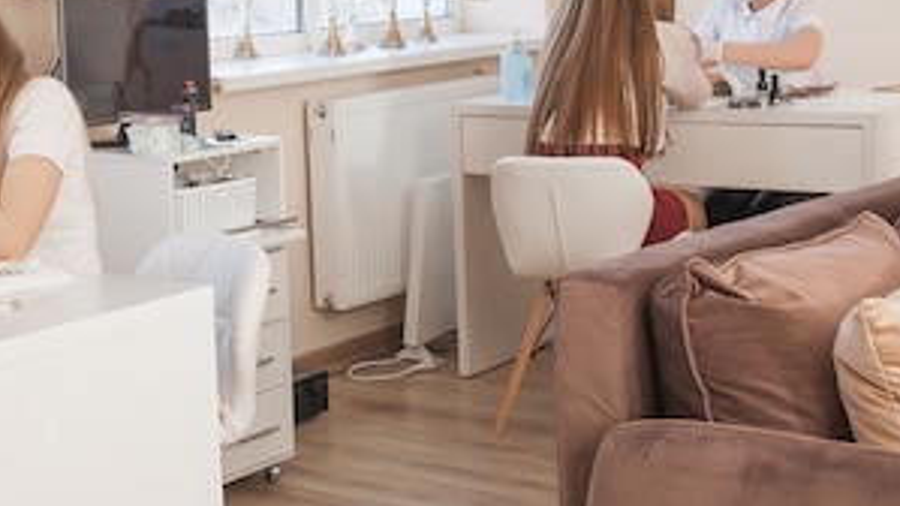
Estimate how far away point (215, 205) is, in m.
4.086
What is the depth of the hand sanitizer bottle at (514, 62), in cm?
496.5
